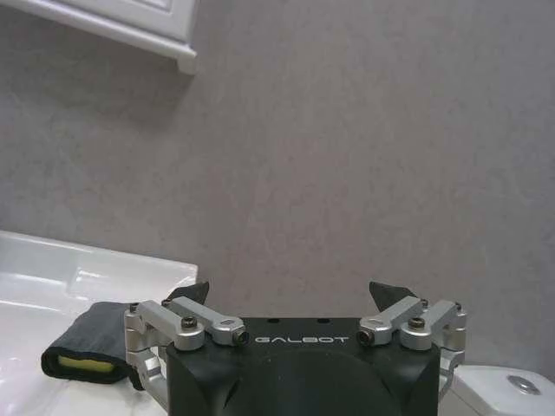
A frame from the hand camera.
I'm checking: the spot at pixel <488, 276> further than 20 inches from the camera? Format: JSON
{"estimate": true}
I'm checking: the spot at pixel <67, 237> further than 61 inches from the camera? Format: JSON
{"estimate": false}
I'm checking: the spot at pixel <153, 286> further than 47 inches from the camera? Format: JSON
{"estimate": false}
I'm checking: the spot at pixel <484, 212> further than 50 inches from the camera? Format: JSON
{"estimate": false}
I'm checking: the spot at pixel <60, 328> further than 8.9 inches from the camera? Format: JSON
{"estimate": true}
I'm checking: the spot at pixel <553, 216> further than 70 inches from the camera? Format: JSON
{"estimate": false}
